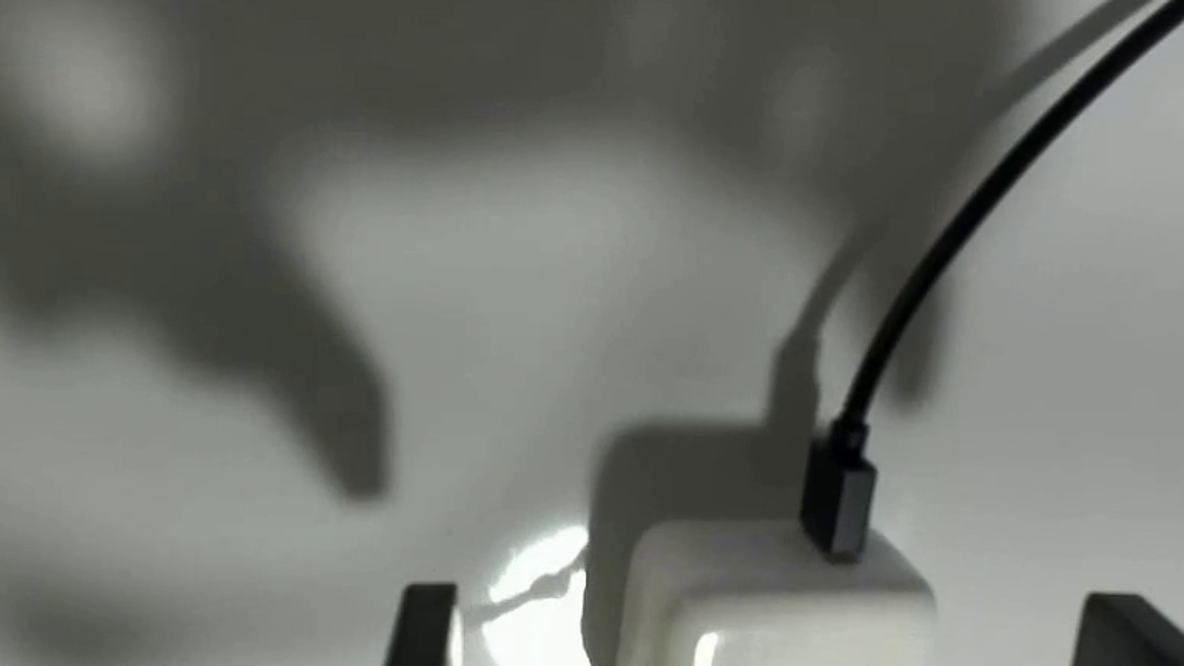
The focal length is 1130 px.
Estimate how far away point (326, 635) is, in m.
0.190
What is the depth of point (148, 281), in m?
0.161
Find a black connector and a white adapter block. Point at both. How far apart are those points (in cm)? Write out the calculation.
Black connector: at (834, 515), depth ≈ 17.2 cm
White adapter block: at (773, 639), depth ≈ 16.5 cm
Difference in the image plane ≈ 2.1 cm
Depth difference = 17.2 - 16.5 = 0.7 cm
Total distance = √(difference in the image plane² + depth difference²) = √(2.1² + 0.7²) = 2.2 cm
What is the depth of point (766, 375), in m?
0.181
